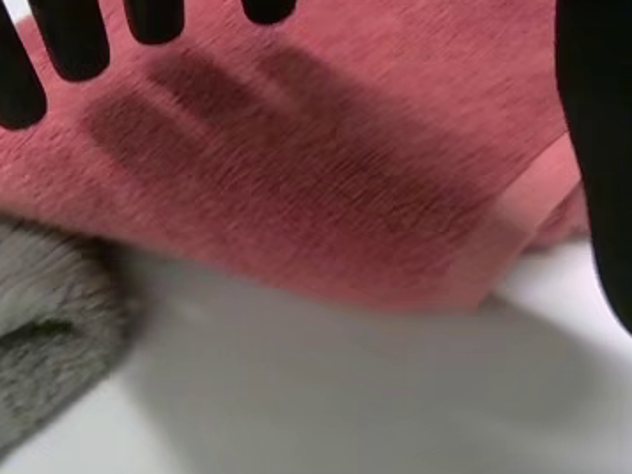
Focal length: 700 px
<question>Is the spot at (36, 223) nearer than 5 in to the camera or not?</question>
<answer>No.</answer>
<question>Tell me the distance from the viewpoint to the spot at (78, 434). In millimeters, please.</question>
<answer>The spot at (78, 434) is at a depth of 173 mm.</answer>
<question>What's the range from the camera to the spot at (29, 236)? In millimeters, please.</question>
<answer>The range from the camera to the spot at (29, 236) is 193 mm.</answer>
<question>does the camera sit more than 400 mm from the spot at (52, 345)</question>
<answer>No.</answer>
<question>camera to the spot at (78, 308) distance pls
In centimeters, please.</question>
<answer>In this image, the depth of the spot at (78, 308) is roughly 17.5 cm.</answer>
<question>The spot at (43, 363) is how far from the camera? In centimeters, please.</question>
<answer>The distance from the camera to the spot at (43, 363) is 17.5 cm.</answer>
